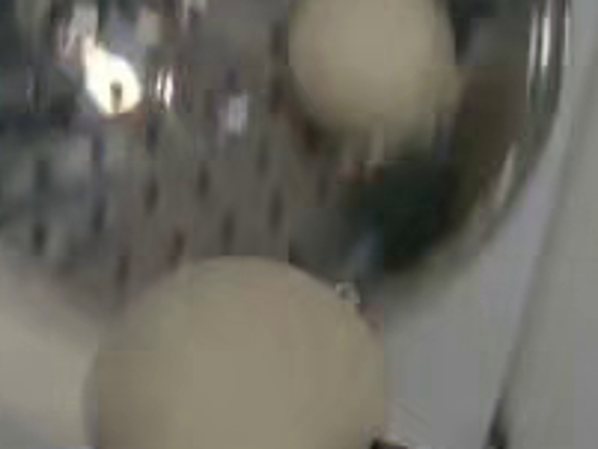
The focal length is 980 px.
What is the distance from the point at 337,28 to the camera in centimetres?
40.9

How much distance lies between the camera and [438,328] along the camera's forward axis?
2.097ft

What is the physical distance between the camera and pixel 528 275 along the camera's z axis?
2.240 feet

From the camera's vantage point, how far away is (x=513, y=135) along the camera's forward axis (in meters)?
0.414

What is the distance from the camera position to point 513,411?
25.96 inches

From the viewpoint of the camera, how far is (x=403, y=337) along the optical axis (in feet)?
2.051

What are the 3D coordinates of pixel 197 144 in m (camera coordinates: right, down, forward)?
(-0.043, -0.033, 0.402)

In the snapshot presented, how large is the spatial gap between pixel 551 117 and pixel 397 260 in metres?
0.088

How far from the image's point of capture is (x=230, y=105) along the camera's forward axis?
0.411 meters

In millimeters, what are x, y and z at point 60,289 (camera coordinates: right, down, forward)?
(-83, 23, 332)

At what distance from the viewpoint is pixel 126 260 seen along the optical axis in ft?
1.246

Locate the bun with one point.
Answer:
(239,396)

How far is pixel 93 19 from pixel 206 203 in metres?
0.086

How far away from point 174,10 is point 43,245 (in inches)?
4.45
